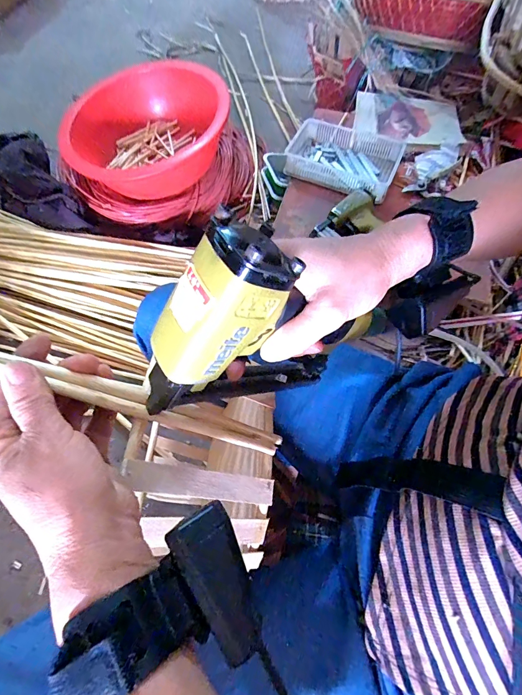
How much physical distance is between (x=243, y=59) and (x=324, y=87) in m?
0.53

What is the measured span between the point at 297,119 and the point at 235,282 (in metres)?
1.45

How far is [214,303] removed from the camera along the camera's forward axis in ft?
0.56

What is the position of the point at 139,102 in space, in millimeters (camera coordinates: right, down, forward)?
(-366, -737, 1061)

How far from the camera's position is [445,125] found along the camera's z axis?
914mm

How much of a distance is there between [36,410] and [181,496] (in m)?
0.11

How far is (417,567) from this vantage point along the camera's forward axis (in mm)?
275

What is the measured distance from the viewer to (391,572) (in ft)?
0.94

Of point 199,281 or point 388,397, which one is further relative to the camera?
point 388,397

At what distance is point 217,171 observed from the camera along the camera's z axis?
3.268 feet

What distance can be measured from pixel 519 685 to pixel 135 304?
0.84 m

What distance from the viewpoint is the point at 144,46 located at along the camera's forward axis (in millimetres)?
1451

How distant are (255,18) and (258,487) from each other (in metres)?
2.34

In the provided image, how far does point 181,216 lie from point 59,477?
0.90m

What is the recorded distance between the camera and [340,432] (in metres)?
0.39

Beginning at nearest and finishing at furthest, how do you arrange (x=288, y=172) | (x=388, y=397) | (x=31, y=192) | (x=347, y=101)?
(x=388, y=397) < (x=288, y=172) < (x=31, y=192) < (x=347, y=101)

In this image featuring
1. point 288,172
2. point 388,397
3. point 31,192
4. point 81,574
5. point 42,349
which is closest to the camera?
point 81,574

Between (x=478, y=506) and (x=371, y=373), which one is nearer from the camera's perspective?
(x=478, y=506)

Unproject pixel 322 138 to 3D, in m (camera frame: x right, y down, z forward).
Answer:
(0.149, -0.504, 0.853)

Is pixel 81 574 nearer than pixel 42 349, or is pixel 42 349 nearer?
pixel 81 574

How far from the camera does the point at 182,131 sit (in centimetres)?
110.4

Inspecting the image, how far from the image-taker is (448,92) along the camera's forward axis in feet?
3.18

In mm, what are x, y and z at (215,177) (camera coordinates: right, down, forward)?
(-127, -478, 992)
